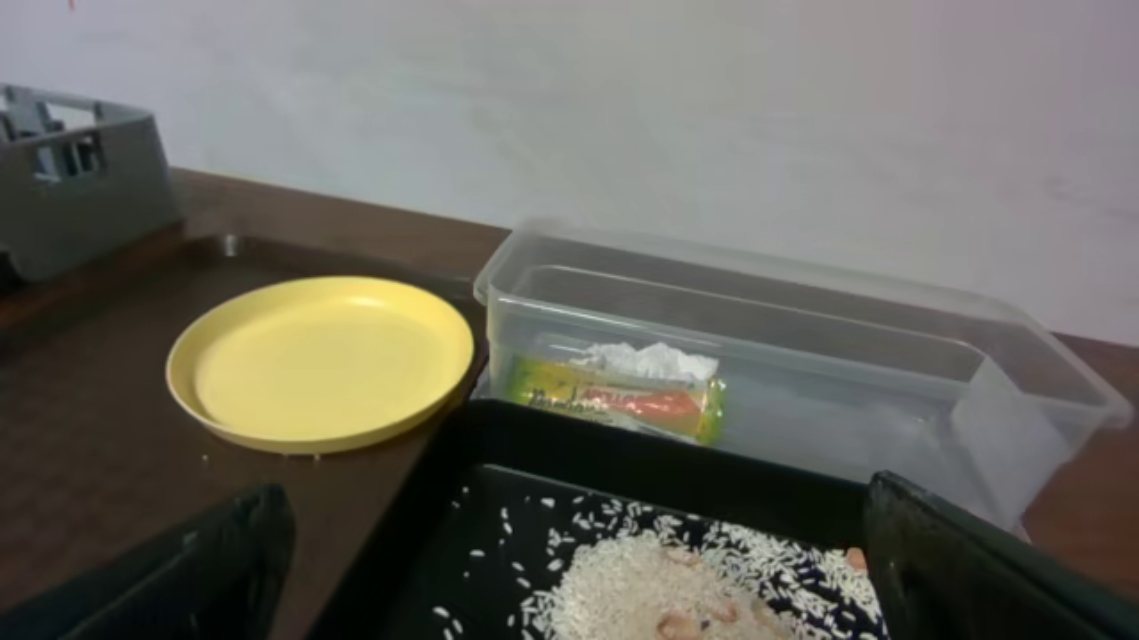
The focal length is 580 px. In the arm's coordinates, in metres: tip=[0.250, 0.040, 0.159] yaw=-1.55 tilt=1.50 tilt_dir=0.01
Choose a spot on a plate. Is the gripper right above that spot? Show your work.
Plate: at (323, 363)
Where the gripper would land: below the image
Offset right in the image ≈ -0.152 m
Offset up in the image ≈ 0.257 m
Image right, in the arm's axes = (cos(yaw), sin(yaw)) = (cos(-1.55), sin(-1.55)) = (0.021, -1.000)
Image up, in the arm's axes = (-sin(yaw), cos(yaw)) = (1.000, 0.021)
Move = offset right · image right + offset up · image up = -0.152 · (0.021, -1.000) + 0.257 · (1.000, 0.021) = (0.254, 0.157) m
Goal = tip + move = (0.250, 0.040) + (0.254, 0.157) = (0.504, 0.197) m
Distance to move = √(0.254² + 0.157²) = 0.299 m
Lined up (within 0.02 m)? 0.299 ≥ 0.02, so no
